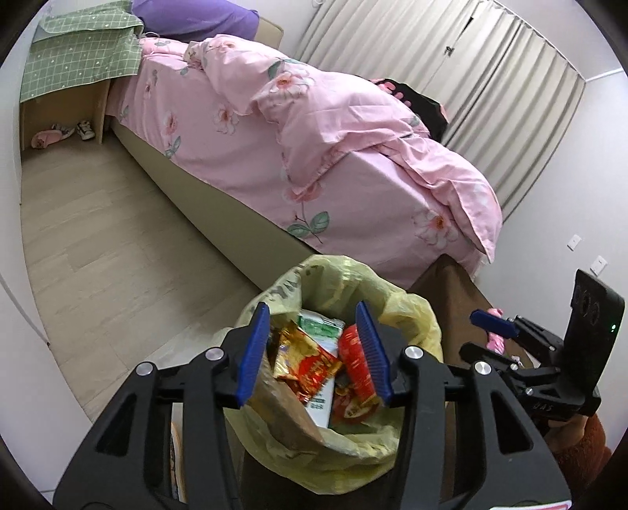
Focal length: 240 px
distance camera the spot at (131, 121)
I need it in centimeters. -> About 79.9 cm.
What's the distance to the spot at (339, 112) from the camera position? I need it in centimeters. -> Its depth is about 43.7 cm.
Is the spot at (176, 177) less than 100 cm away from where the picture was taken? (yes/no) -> yes
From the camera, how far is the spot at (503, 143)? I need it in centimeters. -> I'd estimate 146.2 cm.
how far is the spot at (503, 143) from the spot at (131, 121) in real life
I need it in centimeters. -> It comes to 268.4 cm.
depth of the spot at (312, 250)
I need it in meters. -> That's 0.615 m.
